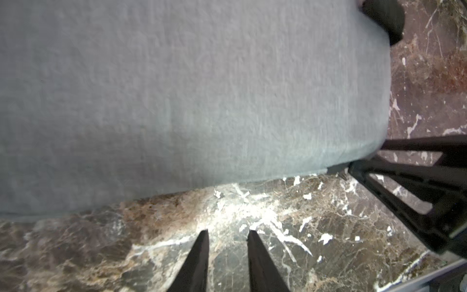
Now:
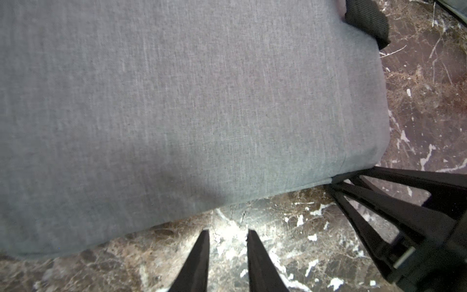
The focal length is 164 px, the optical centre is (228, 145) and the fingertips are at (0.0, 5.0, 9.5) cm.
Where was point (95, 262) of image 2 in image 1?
[91, 214]
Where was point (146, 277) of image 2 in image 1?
[145, 230]
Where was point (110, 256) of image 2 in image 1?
[106, 209]
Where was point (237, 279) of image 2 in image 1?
[236, 234]
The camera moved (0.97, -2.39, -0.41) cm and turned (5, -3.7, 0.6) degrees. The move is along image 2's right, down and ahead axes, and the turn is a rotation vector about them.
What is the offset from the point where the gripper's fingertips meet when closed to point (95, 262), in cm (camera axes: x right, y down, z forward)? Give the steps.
Same point in image 1: (91, 214)
Lens distortion: small, but non-square pixels can throw off triangulation
Depth ≈ 11.9 cm
Right of the camera ≈ -9.7 cm
Down from the camera ≈ 8.0 cm
From the fingertips = (right, down, depth) - fingertips = (-9.7, 8.0, 11.9) - (0.0, 5.0, 9.5) = (-9.7, 3.0, 2.4) cm
Is that point where the fingertips would close? no
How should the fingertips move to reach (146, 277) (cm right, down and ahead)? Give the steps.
Same point in image 1: (145, 230)
Lens distortion: small, but non-square pixels can throw off triangulation
Depth ≈ 12.7 cm
Right of the camera ≈ -6.4 cm
Down from the camera ≈ 9.6 cm
From the fingertips = (right, down, depth) - fingertips = (-6.4, 9.6, 12.7) - (0.0, 5.0, 9.5) = (-6.4, 4.6, 3.2) cm
Is that point where the fingertips would close? no
